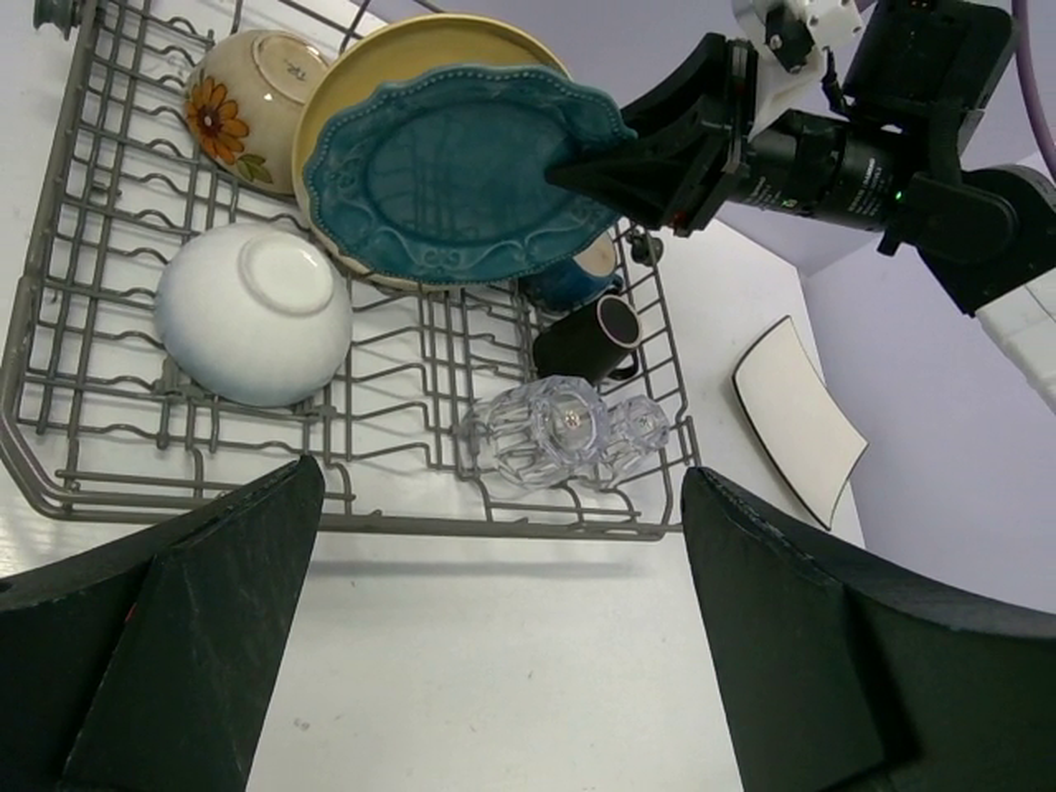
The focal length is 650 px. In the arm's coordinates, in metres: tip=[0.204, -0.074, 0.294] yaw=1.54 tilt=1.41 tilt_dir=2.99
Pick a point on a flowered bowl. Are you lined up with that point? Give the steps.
Flowered bowl: at (251, 86)
Where the gripper would land if lowered straight down: (199, 625)
Error right in the image: about -0.063 m (as if seen from straight overhead; perspective puts the point's pixel right of the landing spot)
Error up in the image: about 0.321 m
Image right, in the arm's axes = (cos(yaw), sin(yaw)) = (cos(1.54), sin(1.54)) = (0.031, 1.000)
Image up, in the arm's axes = (-sin(yaw), cos(yaw)) = (-1.000, 0.031)
Move = error right * image right + error up * image up = -0.063 * (0.031, 1.000) + 0.321 * (-1.000, 0.031) = (-0.323, -0.053) m
Goal = tip + move = (0.204, -0.074) + (-0.323, -0.053) = (-0.119, -0.127) m
Length of the move = sqrt((-0.323)^2 + (-0.053)^2) = 0.327 m
Lined up (within 0.02 m)? 0.327 >= 0.02, so no
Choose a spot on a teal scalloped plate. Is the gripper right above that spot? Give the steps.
Teal scalloped plate: at (426, 185)
Where the gripper would land if lowered straight down: (199, 625)
Error right in the image: about 0.045 m
Error up in the image: about 0.257 m
Image right, in the arm's axes = (cos(yaw), sin(yaw)) = (cos(1.54), sin(1.54)) = (0.031, 1.000)
Image up, in the arm's axes = (-sin(yaw), cos(yaw)) = (-1.000, 0.031)
Move = error right * image right + error up * image up = 0.045 * (0.031, 1.000) + 0.257 * (-1.000, 0.031) = (-0.256, 0.053) m
Goal = tip + move = (0.204, -0.074) + (-0.256, 0.053) = (-0.052, -0.021) m
Length of the move = sqrt((-0.256)^2 + 0.053^2) = 0.261 m
Lined up (within 0.02 m)? 0.261 >= 0.02, so no
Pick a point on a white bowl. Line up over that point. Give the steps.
White bowl: at (251, 309)
Where the gripper would land if lowered straight down: (199, 625)
Error right in the image: about -0.028 m (as if seen from straight overhead; perspective puts the point's pixel right of the landing spot)
Error up in the image: about 0.155 m
Image right, in the arm's axes = (cos(yaw), sin(yaw)) = (cos(1.54), sin(1.54)) = (0.031, 1.000)
Image up, in the arm's axes = (-sin(yaw), cos(yaw)) = (-1.000, 0.031)
Move = error right * image right + error up * image up = -0.028 * (0.031, 1.000) + 0.155 * (-1.000, 0.031) = (-0.156, -0.023) m
Goal = tip + move = (0.204, -0.074) + (-0.156, -0.023) = (0.048, -0.097) m
Length of the move = sqrt((-0.156)^2 + (-0.023)^2) = 0.158 m
Lined up before moving (within 0.02 m)? 0.158 >= 0.02, so no
